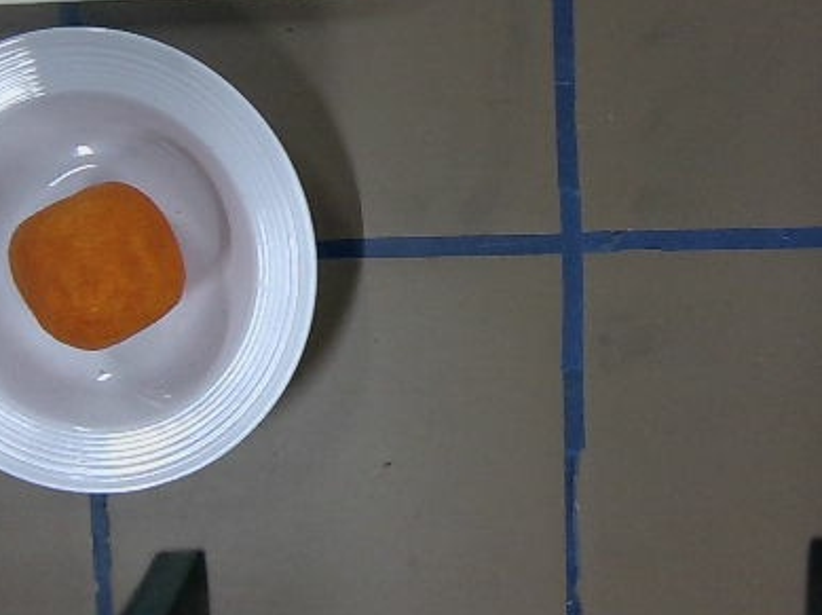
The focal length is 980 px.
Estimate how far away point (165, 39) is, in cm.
48.1
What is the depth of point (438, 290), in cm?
48.0
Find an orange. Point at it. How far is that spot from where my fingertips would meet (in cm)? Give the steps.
Where the fingertips would meet: pixel (503, 572), depth ≈ 16.0 cm
Orange: pixel (98, 269), depth ≈ 42.2 cm
Ahead = object depth - fingertip depth = 42.2 - 16.0 = 26.2 cm
Right of the fingertips ≈ -15.7 cm
Down from the fingertips ≈ -3.2 cm
Straight-line distance = √(ahead² + right² + down²) = √(26.2² + (-15.7)² + (-3.2)²) = 30.7 cm
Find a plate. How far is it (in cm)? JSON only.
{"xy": [60, 110], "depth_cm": 46.7}
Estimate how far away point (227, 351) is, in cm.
47.3
